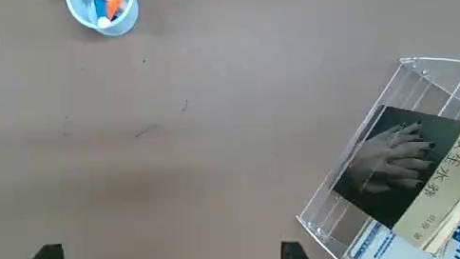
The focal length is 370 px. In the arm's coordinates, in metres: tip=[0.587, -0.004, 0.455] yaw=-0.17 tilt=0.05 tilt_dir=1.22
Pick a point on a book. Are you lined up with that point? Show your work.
Book: at (419, 167)
Spot straight below the gripper: (189, 131)
Offset right in the picture ≈ 0.300 m
Offset up in the picture ≈ -0.036 m
Picture right, in the arm's axes = (cos(yaw), sin(yaw)) = (cos(-0.17), sin(-0.17)) = (0.986, -0.169)
Picture up, in the arm's axes = (-sin(yaw), cos(yaw)) = (0.169, 0.986)
Move = offset right · picture right + offset up · picture up = 0.300 · (0.986, -0.169) + (-0.036) · (0.169, 0.986) = (0.290, -0.086) m
New position = tip + move = (0.587, -0.004) + (0.290, -0.086) = (0.877, -0.090) m
Distance to move = √(0.290² + (-0.086)²) = 0.302 m
Lined up (within 0.02 m)? 0.302 ≥ 0.02, so no
